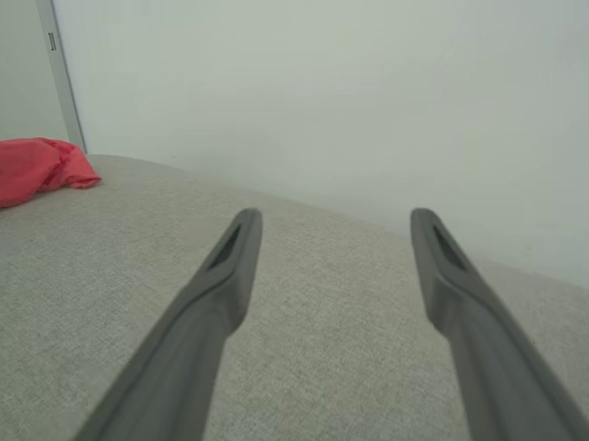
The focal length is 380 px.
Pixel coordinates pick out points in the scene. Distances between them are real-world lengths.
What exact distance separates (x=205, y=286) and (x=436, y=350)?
17.3 cm

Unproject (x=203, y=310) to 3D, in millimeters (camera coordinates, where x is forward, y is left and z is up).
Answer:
(80, 18, -18)

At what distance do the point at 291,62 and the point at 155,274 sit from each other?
38.2 centimetres

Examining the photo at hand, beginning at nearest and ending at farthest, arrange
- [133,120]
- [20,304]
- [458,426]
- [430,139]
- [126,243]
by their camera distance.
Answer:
[458,426], [20,304], [126,243], [430,139], [133,120]

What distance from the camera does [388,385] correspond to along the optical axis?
19.3 centimetres

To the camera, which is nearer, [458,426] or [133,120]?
[458,426]

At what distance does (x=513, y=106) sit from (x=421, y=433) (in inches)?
14.31

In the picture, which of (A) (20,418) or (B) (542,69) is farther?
(B) (542,69)

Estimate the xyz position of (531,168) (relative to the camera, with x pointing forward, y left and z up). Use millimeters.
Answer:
(401, -270, 59)

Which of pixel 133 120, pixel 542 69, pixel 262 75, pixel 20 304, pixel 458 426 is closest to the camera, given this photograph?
pixel 458 426

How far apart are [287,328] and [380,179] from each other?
34.0 cm

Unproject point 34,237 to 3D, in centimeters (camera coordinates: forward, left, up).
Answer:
(33.7, 21.9, -1.3)

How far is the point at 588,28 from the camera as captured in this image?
12.72 inches

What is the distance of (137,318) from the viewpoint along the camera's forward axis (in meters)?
0.242

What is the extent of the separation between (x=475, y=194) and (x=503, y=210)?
3.8 cm

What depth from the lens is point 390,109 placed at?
1.558 feet

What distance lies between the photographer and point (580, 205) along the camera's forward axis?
38.4cm

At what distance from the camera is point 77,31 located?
0.819m

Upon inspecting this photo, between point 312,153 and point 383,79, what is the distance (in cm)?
15.8

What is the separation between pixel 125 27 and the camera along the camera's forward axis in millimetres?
724

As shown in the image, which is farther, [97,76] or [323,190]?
[97,76]

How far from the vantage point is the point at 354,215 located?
1.863 feet

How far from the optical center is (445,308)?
79 mm
